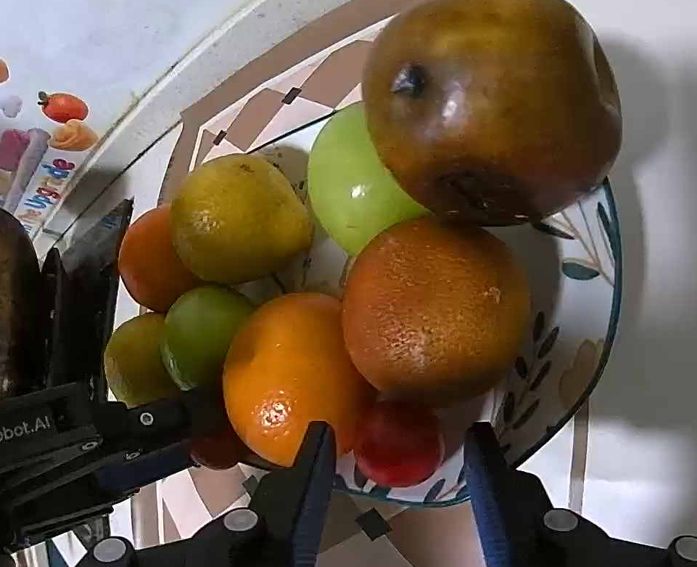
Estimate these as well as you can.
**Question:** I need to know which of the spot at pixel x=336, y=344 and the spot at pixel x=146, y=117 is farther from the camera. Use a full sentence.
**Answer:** Measured from the camera, the farther of the spot at pixel x=336, y=344 and the spot at pixel x=146, y=117 is the spot at pixel x=146, y=117.

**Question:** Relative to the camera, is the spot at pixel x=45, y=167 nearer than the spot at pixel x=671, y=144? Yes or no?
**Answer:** No

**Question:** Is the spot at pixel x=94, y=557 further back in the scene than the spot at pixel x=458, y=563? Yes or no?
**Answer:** No

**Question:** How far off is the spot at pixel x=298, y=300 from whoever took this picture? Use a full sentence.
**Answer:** The distance between the camera and the spot at pixel x=298, y=300 comes out to 157 millimeters.

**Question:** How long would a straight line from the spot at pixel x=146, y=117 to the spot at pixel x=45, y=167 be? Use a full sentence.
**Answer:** From the spot at pixel x=146, y=117 to the spot at pixel x=45, y=167 it is 247 millimeters.

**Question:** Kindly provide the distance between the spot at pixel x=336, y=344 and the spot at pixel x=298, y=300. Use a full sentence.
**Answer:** As the crow flies, the spot at pixel x=336, y=344 to the spot at pixel x=298, y=300 is 24 millimeters.

